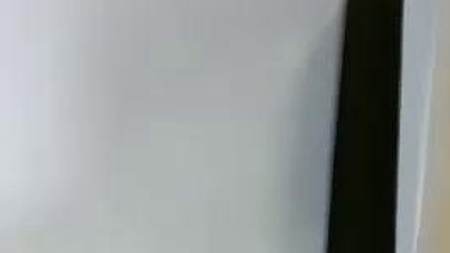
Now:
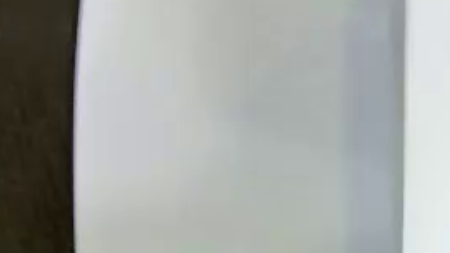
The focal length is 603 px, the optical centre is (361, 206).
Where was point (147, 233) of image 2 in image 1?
out of view
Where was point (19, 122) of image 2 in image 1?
out of view
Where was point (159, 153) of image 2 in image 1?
out of view
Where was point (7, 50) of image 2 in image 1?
out of view
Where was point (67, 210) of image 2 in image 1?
out of view
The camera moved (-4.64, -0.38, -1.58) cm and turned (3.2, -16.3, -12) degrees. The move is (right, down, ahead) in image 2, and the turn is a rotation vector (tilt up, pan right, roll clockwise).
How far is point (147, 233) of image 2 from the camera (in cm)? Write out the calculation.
Same point in image 1: out of view, so can't triangulate
Depth by eye ≈ 15.4 cm
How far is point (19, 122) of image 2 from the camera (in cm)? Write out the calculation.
Same point in image 1: out of view, so can't triangulate
Depth by eye ≈ 12.9 cm
